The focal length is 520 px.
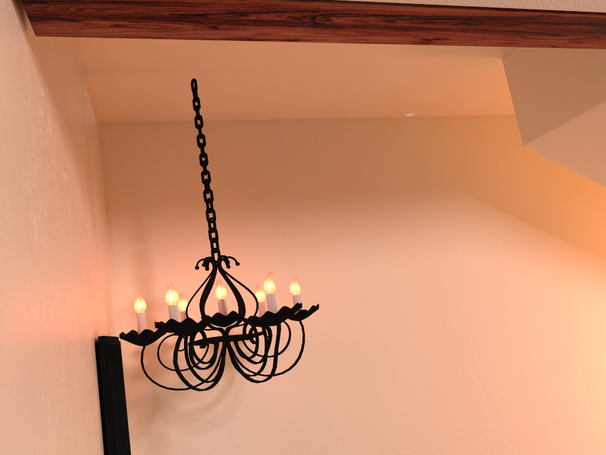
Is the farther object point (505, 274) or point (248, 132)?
point (505, 274)

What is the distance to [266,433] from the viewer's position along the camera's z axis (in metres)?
2.05

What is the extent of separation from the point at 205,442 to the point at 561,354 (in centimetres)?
165

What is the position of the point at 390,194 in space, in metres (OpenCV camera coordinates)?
(0.39, -0.25, 2.37)

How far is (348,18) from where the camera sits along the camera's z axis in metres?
0.97

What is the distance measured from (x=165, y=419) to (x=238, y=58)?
133 cm

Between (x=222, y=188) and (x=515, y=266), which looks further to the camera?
(x=515, y=266)

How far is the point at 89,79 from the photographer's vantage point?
1.78 meters

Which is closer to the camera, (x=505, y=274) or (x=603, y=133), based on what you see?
(x=603, y=133)

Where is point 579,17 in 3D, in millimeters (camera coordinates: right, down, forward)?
(568, -474, 1076)

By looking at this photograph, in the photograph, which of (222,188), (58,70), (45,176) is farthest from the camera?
(222,188)

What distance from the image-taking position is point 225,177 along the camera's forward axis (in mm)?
2194

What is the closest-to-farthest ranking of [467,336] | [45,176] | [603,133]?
[45,176] < [603,133] < [467,336]

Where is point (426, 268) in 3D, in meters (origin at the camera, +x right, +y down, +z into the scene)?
(0.55, 0.09, 2.34)

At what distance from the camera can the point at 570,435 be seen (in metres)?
2.37

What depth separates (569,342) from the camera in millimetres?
2453

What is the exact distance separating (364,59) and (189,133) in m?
0.79

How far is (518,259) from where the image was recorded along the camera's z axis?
8.10 feet

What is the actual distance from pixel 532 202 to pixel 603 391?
3.10 feet

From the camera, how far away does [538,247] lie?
251cm

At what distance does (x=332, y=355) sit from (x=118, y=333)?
85cm

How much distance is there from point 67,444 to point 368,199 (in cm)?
171

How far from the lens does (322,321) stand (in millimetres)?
2172
